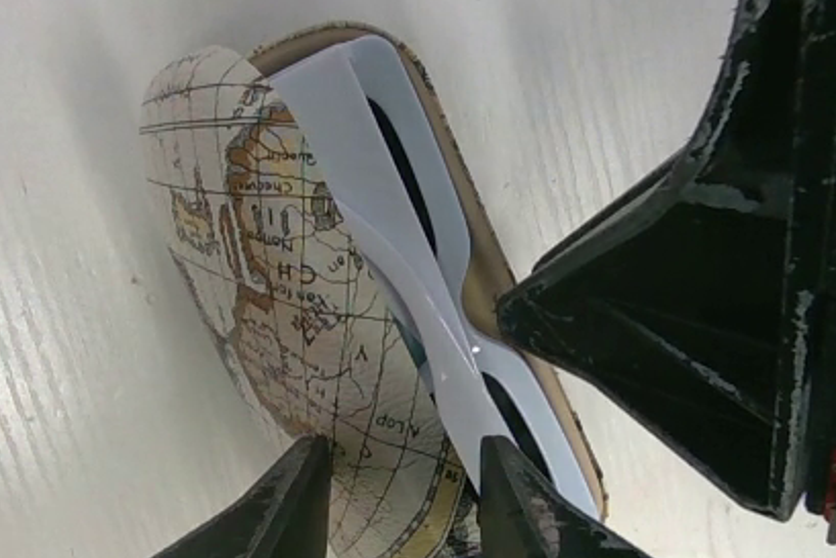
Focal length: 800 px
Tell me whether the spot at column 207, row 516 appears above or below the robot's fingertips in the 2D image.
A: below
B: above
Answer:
A
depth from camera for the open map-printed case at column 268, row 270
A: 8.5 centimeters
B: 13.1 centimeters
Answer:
B
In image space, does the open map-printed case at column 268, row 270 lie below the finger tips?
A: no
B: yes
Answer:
A
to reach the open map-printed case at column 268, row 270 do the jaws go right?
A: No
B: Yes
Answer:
A
